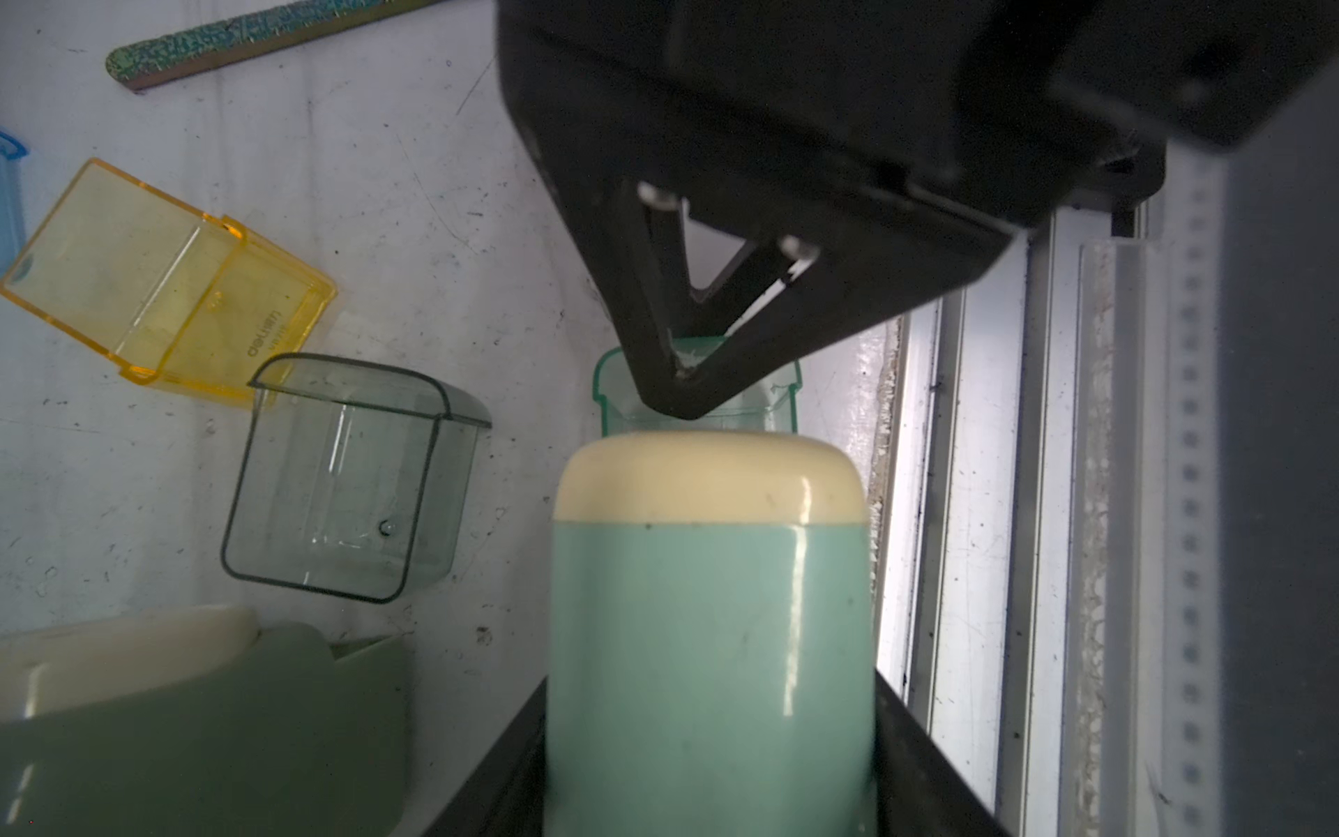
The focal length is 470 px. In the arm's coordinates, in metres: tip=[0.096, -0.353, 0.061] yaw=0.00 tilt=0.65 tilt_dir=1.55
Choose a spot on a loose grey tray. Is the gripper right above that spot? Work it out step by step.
Loose grey tray: pixel (347, 492)
Spot straight below the gripper: (694, 686)
Offset right in the image ~ -0.107 m
Offset up in the image ~ 0.039 m
Image right, in the arm's axes = (cos(yaw), sin(yaw)) = (cos(0.00), sin(0.00)) = (1.000, 0.000)
Image up, in the arm's axes = (-sin(yaw), cos(yaw)) = (0.000, 1.000)
Move = offset right * image right + offset up * image up = -0.107 * (1.000, 0.000) + 0.039 * (0.000, 1.000) = (-0.107, 0.039) m
New position = tip + move = (0.096, -0.353) + (-0.107, 0.039) = (-0.011, -0.314) m
Length of the move = sqrt((-0.107)**2 + 0.039**2) = 0.114 m
Lined up (within 0.02 m)? 0.114 >= 0.02, so no
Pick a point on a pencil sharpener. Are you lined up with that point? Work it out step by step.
Pencil sharpener: pixel (709, 579)
Spot straight below the gripper: (694, 686)
Offset right in the image ~ 0.002 m
Offset up in the image ~ 0.024 m
Image right, in the arm's axes = (cos(yaw), sin(yaw)) = (cos(0.00), sin(0.00)) = (1.000, 0.000)
Image up, in the arm's axes = (-sin(yaw), cos(yaw)) = (0.000, 1.000)
Move = offset right * image right + offset up * image up = 0.002 * (1.000, 0.000) + 0.024 * (0.000, 1.000) = (0.002, 0.024) m
New position = tip + move = (0.096, -0.353) + (0.002, 0.024) = (0.098, -0.329) m
Length of the move = sqrt(0.002**2 + 0.024**2) = 0.024 m
Lined up (within 0.02 m)? 0.024 >= 0.02, so no
